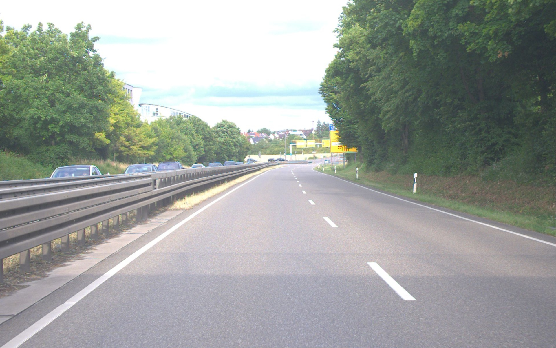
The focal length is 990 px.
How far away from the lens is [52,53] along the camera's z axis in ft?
249

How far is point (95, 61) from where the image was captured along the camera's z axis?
246 ft

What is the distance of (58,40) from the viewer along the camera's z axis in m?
76.0

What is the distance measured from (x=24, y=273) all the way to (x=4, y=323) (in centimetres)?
360

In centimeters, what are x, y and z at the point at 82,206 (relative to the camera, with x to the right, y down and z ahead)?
(-292, 54, 1495)

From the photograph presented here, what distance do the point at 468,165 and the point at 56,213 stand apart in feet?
134

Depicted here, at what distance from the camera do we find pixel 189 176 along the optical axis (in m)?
38.4

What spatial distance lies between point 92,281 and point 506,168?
33.5 meters

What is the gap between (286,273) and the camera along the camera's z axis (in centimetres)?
1326

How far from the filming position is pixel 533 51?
34210 millimetres

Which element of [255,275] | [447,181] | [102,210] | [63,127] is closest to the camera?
[255,275]

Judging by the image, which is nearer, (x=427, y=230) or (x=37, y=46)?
(x=427, y=230)

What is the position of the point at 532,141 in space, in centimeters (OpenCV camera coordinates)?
(1040, -115, 4018)

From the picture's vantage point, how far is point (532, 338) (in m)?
8.54

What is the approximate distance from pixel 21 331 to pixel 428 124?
2352 inches

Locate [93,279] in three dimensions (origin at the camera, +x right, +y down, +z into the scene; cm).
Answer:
(-230, 137, 1250)

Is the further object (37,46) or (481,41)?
(37,46)

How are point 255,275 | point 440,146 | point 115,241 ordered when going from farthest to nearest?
1. point 440,146
2. point 115,241
3. point 255,275

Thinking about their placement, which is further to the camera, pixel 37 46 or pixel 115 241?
pixel 37 46

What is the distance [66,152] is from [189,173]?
40876mm

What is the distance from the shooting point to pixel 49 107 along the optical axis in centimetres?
7237

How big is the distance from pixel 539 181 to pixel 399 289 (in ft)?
89.8

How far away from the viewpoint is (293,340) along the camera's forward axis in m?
8.36
